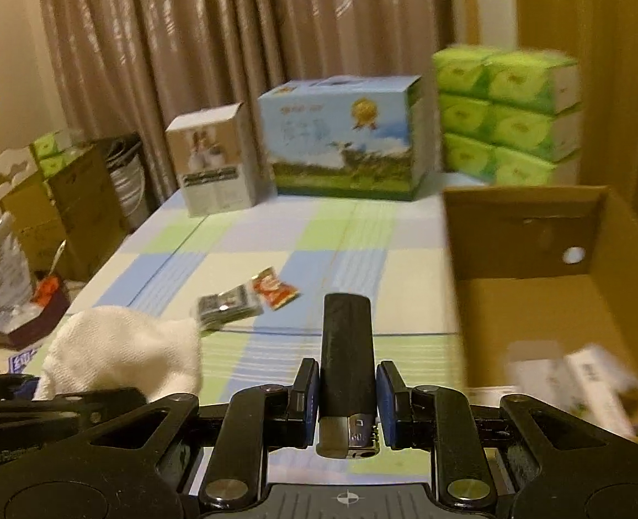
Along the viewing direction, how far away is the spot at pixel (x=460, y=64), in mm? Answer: 658 millimetres.
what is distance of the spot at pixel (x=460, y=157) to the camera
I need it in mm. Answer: 780 millimetres.
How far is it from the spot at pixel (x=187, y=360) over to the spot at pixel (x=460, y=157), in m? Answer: 0.711 metres.
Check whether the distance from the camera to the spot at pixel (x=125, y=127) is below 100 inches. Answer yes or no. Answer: Yes.
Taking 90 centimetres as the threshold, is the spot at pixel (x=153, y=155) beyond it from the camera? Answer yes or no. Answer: Yes.
